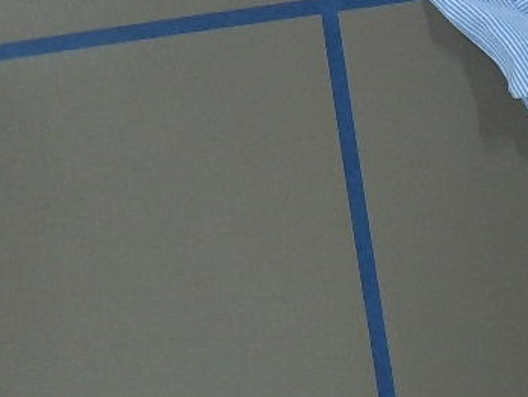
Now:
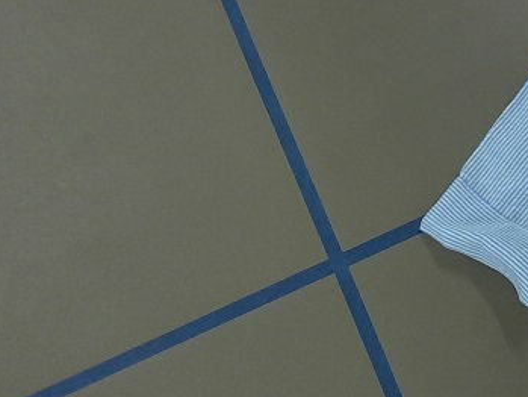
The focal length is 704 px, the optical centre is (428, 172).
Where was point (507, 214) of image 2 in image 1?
[519, 4]
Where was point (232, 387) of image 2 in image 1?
[183, 99]
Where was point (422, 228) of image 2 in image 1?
out of view
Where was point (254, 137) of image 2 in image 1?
out of view
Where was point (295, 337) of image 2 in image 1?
[263, 67]
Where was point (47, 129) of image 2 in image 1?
out of view
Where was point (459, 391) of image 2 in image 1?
[417, 168]
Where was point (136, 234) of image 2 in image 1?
out of view
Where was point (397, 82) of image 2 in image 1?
out of view
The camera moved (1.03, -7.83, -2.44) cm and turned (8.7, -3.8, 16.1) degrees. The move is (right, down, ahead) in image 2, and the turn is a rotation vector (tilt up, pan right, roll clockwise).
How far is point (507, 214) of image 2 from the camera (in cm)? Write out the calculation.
Same point in image 1: (519, 4)
Lens distortion: small
With the camera's turn undone = (519, 4) rotated by (-8.7, 3.8, -16.1) degrees = (529, 87)
Disparity in y = 87 − 214 = -127 px
Pixels from centre = 87 − 172 = -85 px
Depth = (focal length × move down − pixels from centre × move ahead) ÷ disparity = (704 × (-7.83) − (-85) × (-2.44)) ÷ (-127) = (-5512.32 − 207.4) ÷ (-127) = -5719.72 ÷ (-127) = 45.0 cm
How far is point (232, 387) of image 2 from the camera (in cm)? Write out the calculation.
Same point in image 1: (183, 99)
Lens distortion: small
With the camera's turn undone = (183, 99) rotated by (-8.7, 3.8, -16.1) degrees = (238, 268)
Disparity in y = 268 − 387 = -119 px
Pixels from centre = 268 − 172 = 96 px
Depth = (focal length × move down − pixels from centre × move ahead) ÷ disparity = (704 × (-7.83) − 96 × (-2.44)) ÷ (-119) = (-5512.32 − (-234.24)) ÷ (-119) = -5278.08 ÷ (-119) = 44.4 cm
